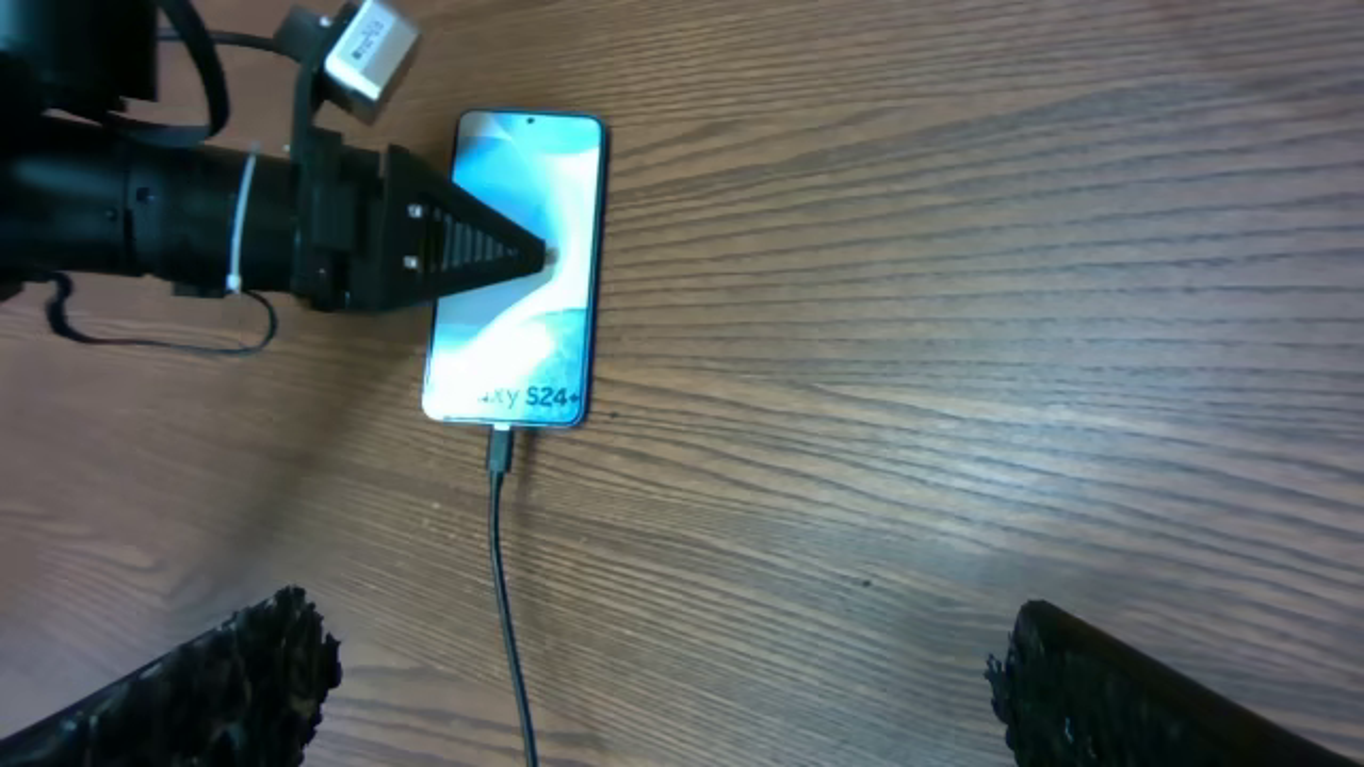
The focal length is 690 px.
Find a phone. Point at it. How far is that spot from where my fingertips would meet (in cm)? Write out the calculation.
Where the fingertips would meet: pixel (673, 634), depth ≈ 9.5 cm
Phone: pixel (508, 354), depth ≈ 33.7 cm
Forward = object depth − fingertip depth = 33.7 − 9.5 = 24.2 cm
Right of the fingertips ≈ -8.1 cm
Down from the fingertips ≈ -4.7 cm
Straight-line distance = √(forward² + right² + down²) = √(24.2² + (-8.1)² + (-4.7)²) = 25.9 cm
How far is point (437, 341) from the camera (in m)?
0.34
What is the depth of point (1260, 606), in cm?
20.9
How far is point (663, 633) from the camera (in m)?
0.30
